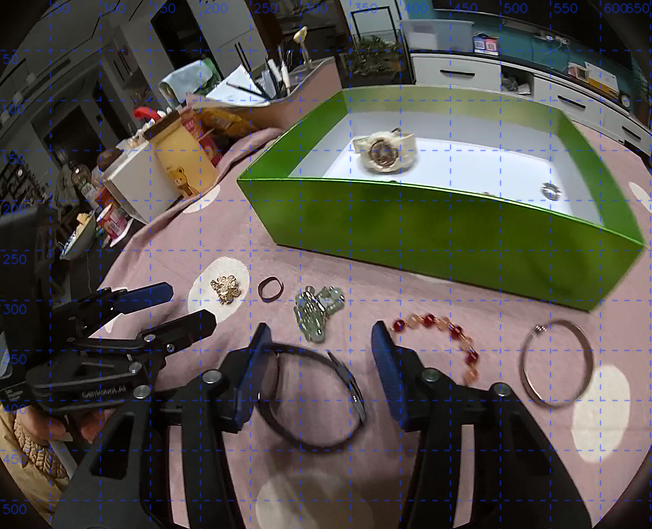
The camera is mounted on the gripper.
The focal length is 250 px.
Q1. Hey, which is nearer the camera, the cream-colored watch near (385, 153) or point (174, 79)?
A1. the cream-colored watch near (385, 153)

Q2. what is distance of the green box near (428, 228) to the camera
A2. 12.6 centimetres

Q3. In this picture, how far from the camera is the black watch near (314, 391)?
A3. 13.8 centimetres

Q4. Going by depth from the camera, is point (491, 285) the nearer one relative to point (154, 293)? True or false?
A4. true

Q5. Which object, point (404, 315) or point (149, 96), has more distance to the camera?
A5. point (149, 96)

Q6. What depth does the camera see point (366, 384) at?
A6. 13.2 centimetres

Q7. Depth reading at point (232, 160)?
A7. 35.7 centimetres

